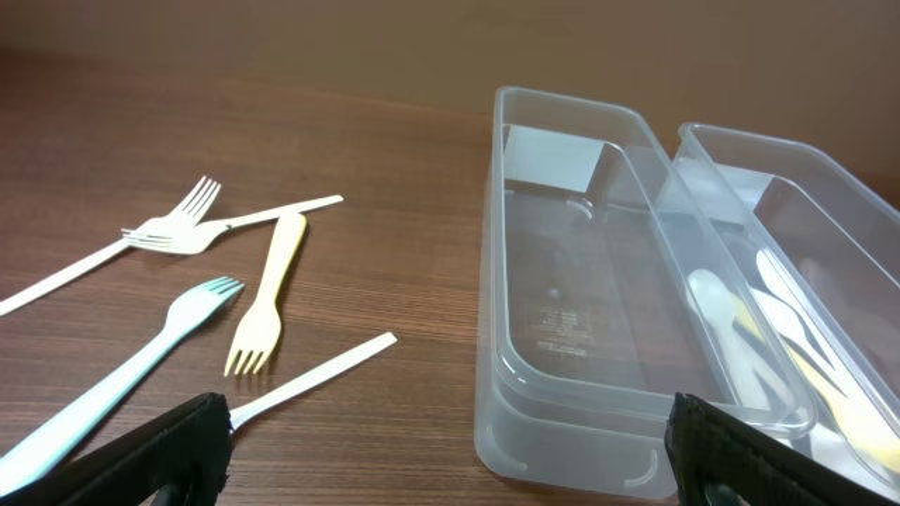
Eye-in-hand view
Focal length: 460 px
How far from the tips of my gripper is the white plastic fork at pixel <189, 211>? around 33.9 centimetres
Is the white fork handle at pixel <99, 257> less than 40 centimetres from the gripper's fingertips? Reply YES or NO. YES
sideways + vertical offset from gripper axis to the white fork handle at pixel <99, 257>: 24.2 centimetres left, 6.7 centimetres down
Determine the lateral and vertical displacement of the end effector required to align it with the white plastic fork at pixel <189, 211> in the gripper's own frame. 20.6 centimetres left, 5.5 centimetres down
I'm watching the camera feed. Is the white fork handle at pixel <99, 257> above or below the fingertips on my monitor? above
